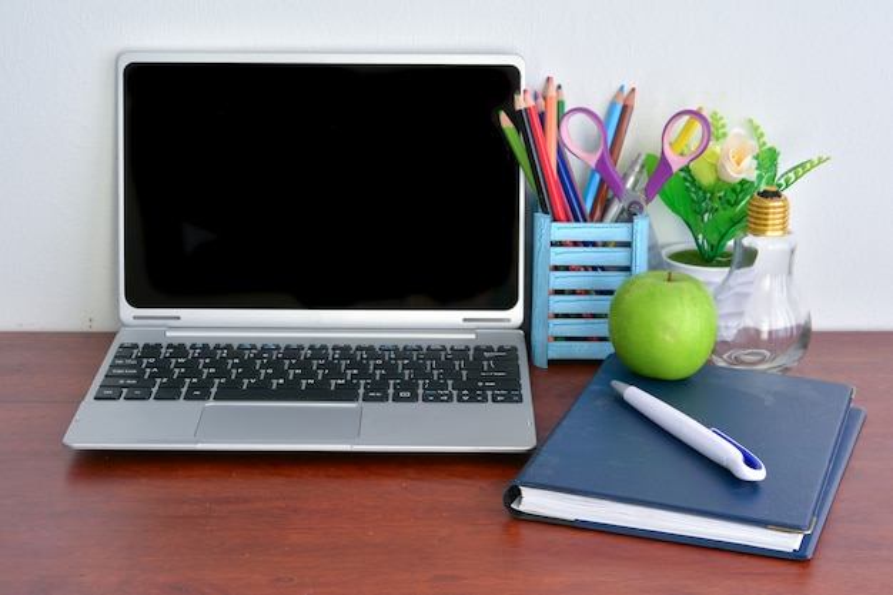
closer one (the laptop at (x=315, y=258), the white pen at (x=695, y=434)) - The white pen.
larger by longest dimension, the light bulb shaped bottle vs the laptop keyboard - The laptop keyboard.
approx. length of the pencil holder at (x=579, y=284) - 3.9 in.
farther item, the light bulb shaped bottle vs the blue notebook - The light bulb shaped bottle.
